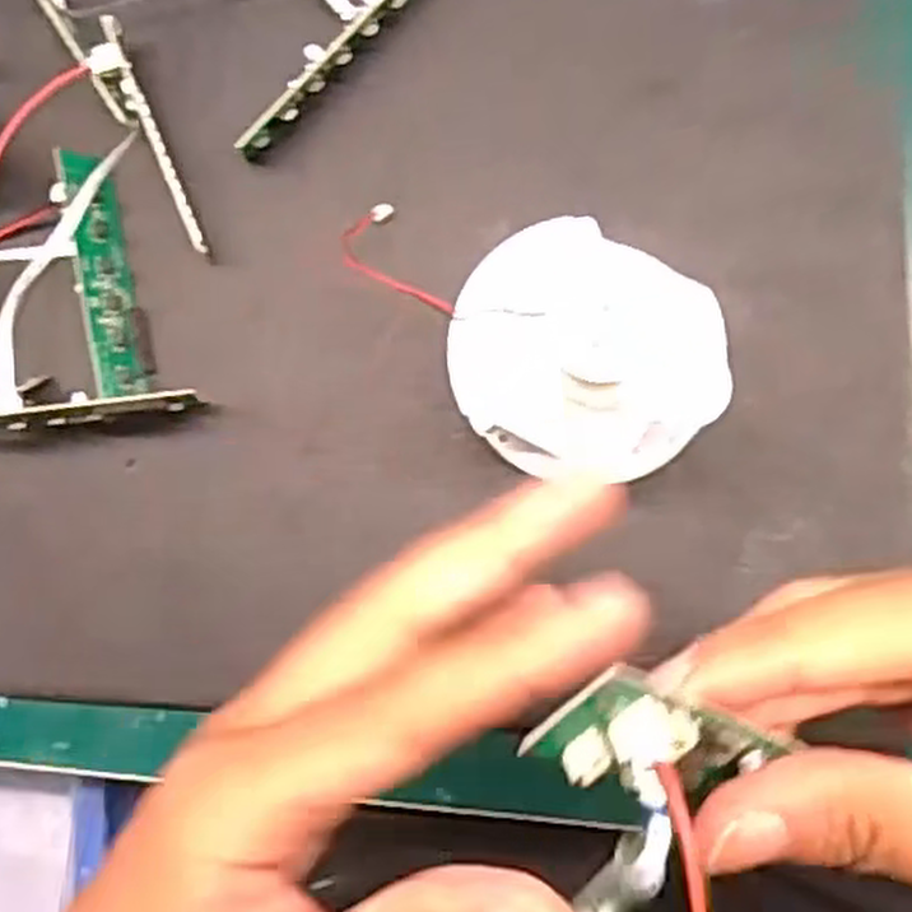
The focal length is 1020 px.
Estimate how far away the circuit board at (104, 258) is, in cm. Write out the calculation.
Endpoints: (81, 153), (127, 395)
Real size ≈ 7.9 cm
Apparent size = √((127 - 81)² + (395 - 153)²) = 246 px
Distance from the camera = focal length × real size / apparent size = 1020 × 7.9 / 246 = 32.8 cm
